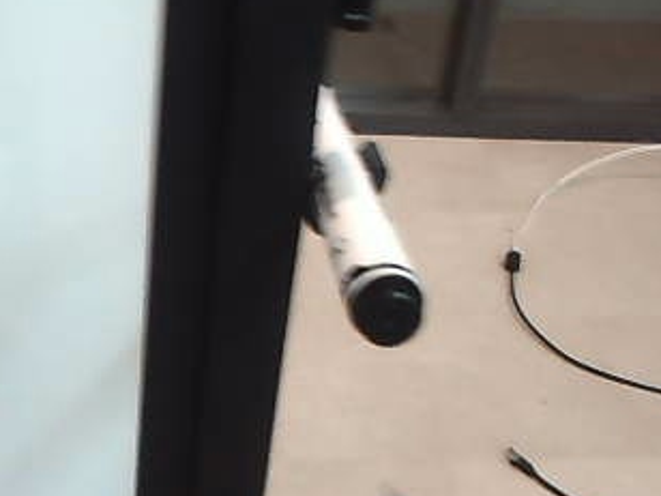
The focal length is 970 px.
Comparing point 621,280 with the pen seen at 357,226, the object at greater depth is point 621,280.
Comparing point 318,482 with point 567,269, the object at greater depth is point 567,269.
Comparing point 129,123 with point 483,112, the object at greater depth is point 483,112.
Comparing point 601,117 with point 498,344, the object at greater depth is point 601,117.
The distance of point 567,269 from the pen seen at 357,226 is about 161 centimetres.
